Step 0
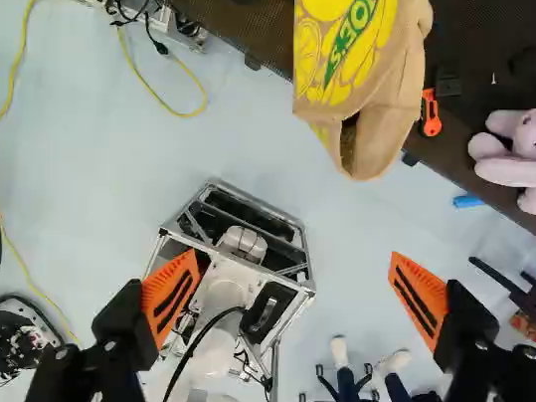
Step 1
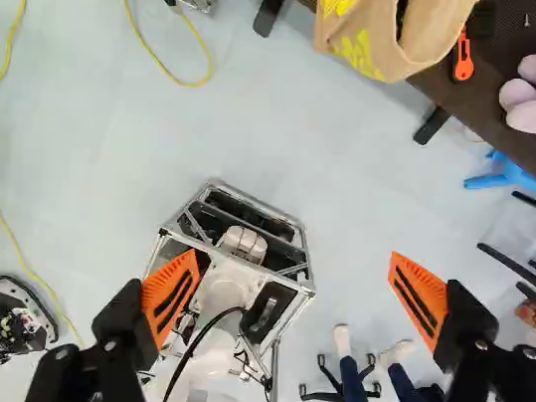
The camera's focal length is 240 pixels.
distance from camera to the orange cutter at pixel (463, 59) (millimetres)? 441mm
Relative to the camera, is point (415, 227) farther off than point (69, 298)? no
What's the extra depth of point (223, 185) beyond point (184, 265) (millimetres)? 1088mm
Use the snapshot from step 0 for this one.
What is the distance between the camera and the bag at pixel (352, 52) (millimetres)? 294mm
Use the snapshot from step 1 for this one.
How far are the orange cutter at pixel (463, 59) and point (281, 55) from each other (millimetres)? 744mm
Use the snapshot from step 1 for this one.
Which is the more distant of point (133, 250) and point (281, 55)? point (133, 250)
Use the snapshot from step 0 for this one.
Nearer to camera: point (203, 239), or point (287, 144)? point (203, 239)
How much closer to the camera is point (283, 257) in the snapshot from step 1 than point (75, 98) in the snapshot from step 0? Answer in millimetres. 160mm
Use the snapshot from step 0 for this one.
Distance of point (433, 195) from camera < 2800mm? yes
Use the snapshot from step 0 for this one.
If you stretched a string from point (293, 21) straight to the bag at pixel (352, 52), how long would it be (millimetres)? 227mm
